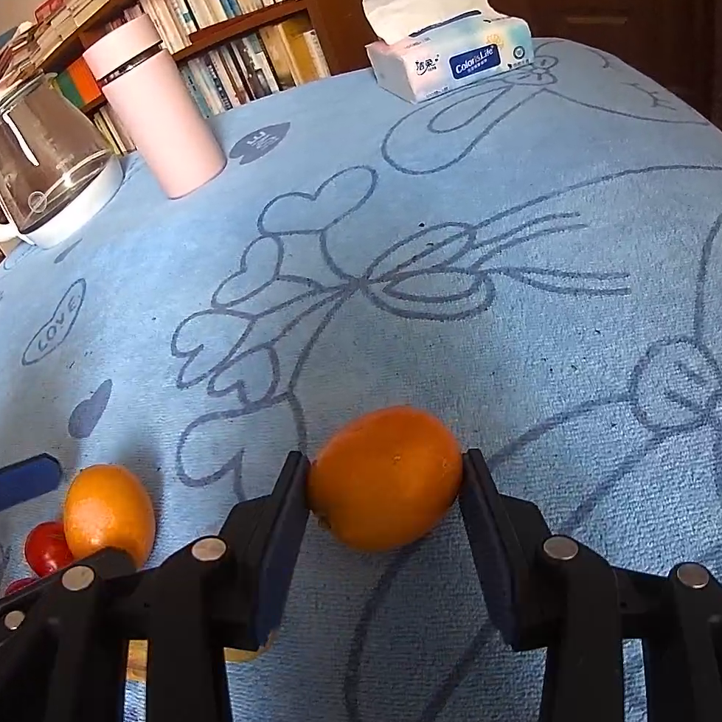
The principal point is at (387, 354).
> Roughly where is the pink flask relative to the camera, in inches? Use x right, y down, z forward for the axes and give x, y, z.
(-7.5, -8.2, 10.4)
